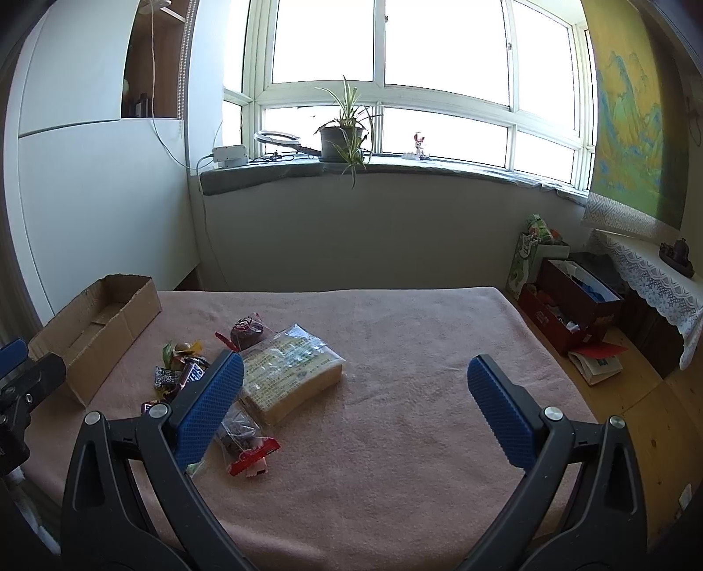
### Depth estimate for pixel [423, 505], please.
15.8 cm

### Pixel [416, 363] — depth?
31.5 cm

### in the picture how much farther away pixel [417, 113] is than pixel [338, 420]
105.9 cm

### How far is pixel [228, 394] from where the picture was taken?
9.0 cm

